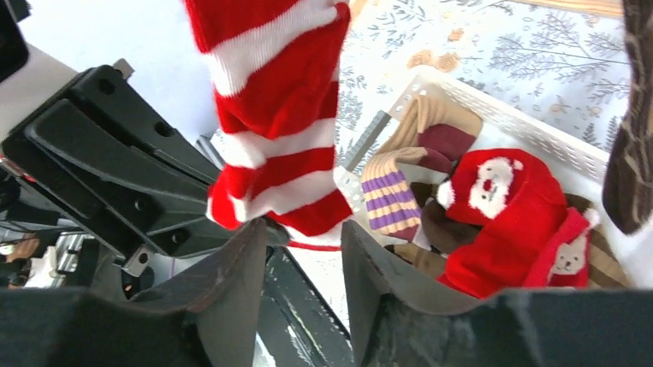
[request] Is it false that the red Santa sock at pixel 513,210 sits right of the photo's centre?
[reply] no
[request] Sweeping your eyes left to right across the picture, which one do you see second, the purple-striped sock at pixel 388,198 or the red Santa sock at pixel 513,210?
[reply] the red Santa sock
